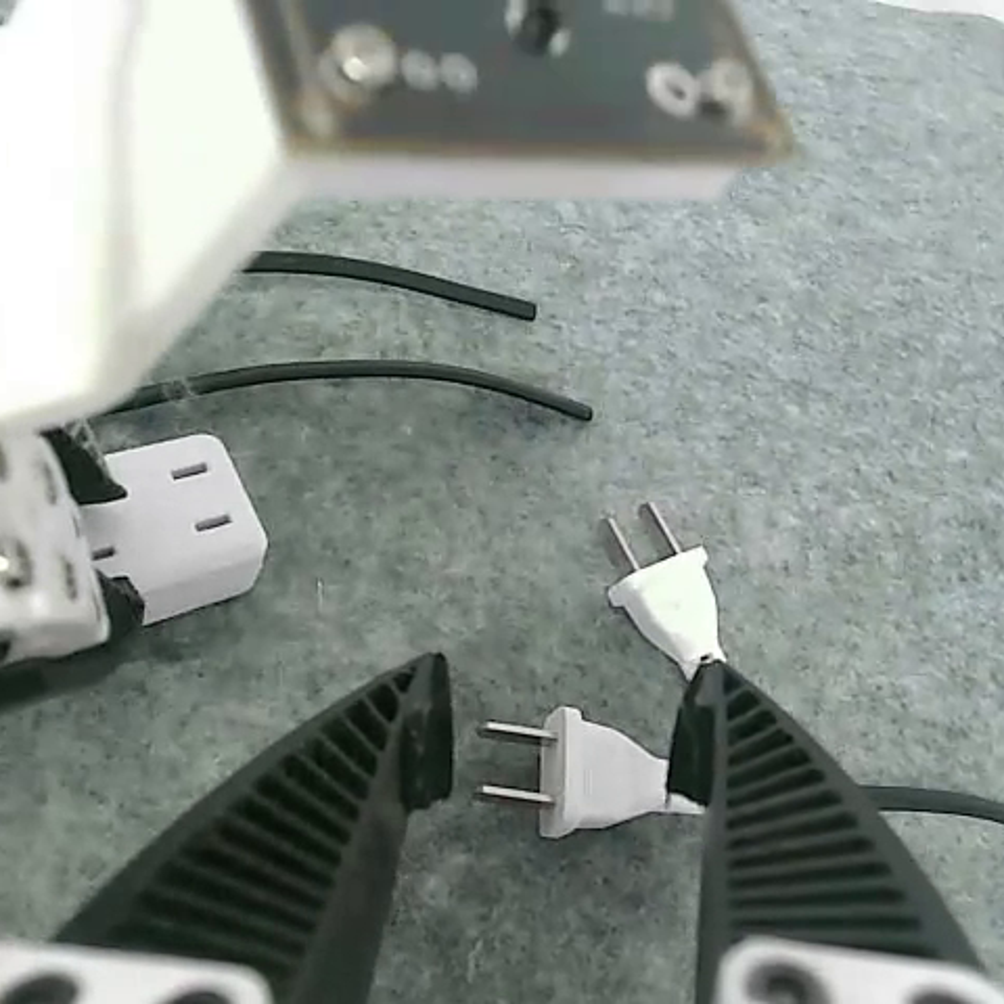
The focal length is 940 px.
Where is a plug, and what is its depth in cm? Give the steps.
Pixel: (668, 601)
Edges: (634, 622), (704, 550)
Apparent size = sqrt((704 - 634)^2 + (622 - 550)^2) = 100 px
Actual size ≈ 2.5 cm
Depth = focal length * actual size / apparent size = 940 * 2.5 / 100 = 23.5 cm
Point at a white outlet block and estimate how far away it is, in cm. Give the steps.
Pixel: (185, 534)
Edges: (145, 447), (199, 608)
Apparent size = sqrt((199 - 145)^2 + (608 - 447)^2) = 170 px
Actual size ≈ 3.3 cm
Depth = focal length * actual size / apparent size = 940 * 3.3 / 170 = 18.2 cm
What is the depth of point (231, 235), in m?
0.067
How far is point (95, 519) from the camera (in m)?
0.173
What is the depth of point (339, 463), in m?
0.223
